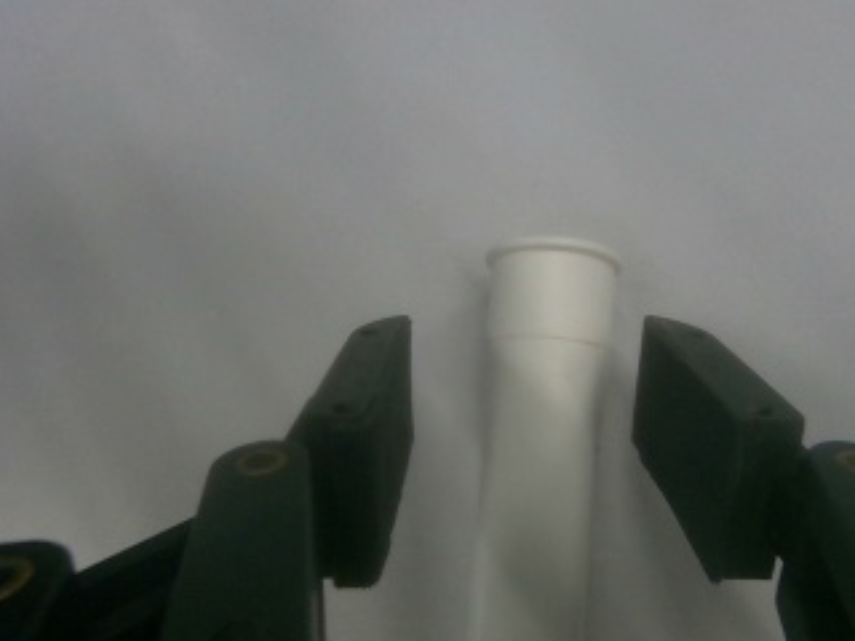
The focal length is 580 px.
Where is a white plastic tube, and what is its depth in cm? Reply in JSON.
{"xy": [549, 401], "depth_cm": 10.3}
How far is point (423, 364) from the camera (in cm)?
13.1
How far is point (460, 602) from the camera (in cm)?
11.7
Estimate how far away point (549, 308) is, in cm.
10.6
